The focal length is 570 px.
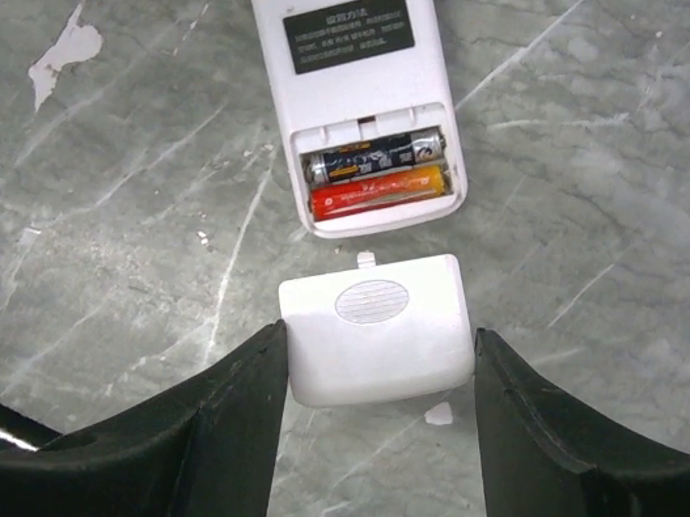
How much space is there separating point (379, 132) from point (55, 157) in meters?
0.112

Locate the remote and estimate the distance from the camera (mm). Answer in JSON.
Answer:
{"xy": [355, 75], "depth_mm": 172}

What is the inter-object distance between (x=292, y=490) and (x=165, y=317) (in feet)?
0.255

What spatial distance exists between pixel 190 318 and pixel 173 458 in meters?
0.137

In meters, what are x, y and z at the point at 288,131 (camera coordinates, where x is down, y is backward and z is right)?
(-0.039, -0.176, -0.017)

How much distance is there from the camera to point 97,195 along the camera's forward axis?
0.204 m

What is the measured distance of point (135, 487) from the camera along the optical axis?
6.2 cm

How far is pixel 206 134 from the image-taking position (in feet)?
0.647

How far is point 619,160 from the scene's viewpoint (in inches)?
7.22

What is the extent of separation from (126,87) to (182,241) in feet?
0.178

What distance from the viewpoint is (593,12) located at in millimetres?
179

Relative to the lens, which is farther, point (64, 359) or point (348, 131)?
point (64, 359)

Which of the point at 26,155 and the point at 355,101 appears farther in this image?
the point at 26,155

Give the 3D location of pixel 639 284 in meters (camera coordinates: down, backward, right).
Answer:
(0.009, -0.187, 0.102)

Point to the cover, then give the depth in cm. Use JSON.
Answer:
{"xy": [375, 310], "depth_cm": 14.9}

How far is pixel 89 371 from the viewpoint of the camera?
0.212m

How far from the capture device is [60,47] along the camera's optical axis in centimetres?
19.9

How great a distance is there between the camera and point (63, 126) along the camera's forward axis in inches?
7.96

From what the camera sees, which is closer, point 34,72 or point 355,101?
point 355,101
